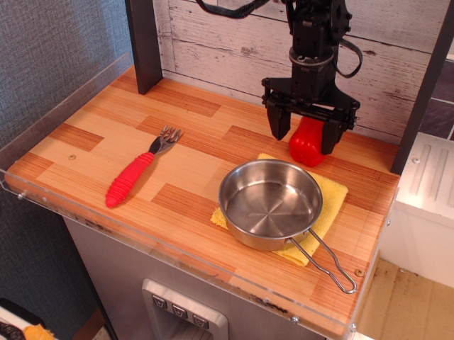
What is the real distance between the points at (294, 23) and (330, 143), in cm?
12.9
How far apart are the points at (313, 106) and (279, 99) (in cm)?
3.7
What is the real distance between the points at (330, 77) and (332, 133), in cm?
5.5
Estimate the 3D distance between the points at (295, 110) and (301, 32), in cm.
9.3
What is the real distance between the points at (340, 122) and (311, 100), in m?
0.035
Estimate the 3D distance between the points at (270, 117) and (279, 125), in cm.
1.3
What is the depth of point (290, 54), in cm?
39.7
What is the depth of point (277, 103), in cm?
44.8
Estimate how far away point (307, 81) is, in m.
0.407
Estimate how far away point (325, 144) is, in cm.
44.6
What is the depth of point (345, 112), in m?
0.422
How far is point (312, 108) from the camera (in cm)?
43.9
